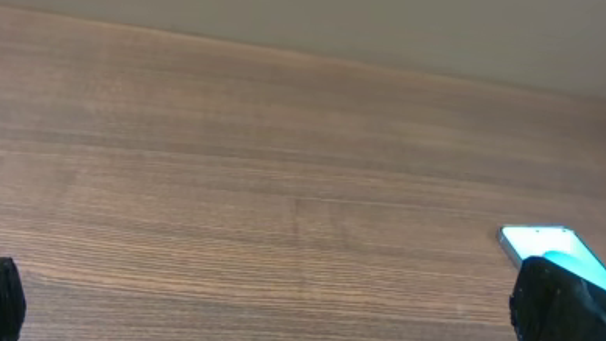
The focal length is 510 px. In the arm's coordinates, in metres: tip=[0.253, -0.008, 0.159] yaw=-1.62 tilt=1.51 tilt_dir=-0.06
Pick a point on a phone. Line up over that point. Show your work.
Phone: pixel (528, 242)
Spot straight below the gripper: below the picture
Gap right in the picture ~ 0.234 m
Gap up in the picture ~ 0.220 m
Picture right, in the arm's axes = (cos(yaw), sin(yaw)) = (cos(-1.62), sin(-1.62)) = (-0.049, -0.999)
Picture up, in the arm's axes = (-sin(yaw), cos(yaw)) = (0.999, -0.049)
Move = gap right * picture right + gap up * picture up = 0.234 * (-0.049, -0.999) + 0.220 * (0.999, -0.049) = (0.208, -0.245) m
Target = tip + move = (0.253, -0.008) + (0.208, -0.245) = (0.461, -0.253) m
Distance to move = sqrt(0.208**2 + (-0.245)**2) = 0.321 m
Lined up before moving (within 0.02 m)? 0.321 >= 0.02, so no
